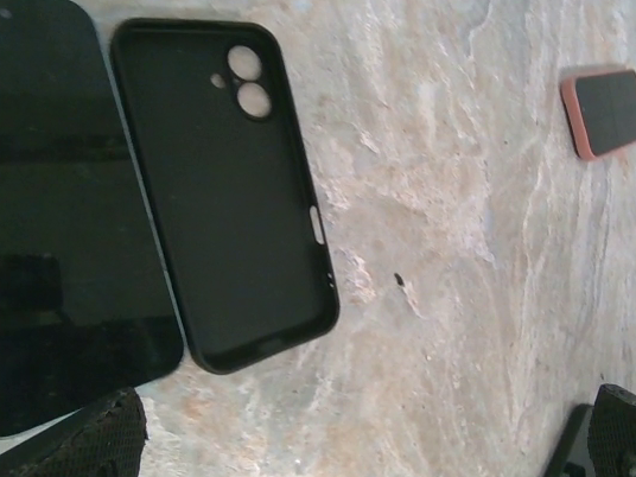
Work out where to send the fingers, relative to themselves, to reach the black case at (x=226, y=192). In centimetres, please. Reply in plain English. Answer: 6.2 centimetres to the left, 0.2 centimetres up and 12.6 centimetres forward, relative to the hand.
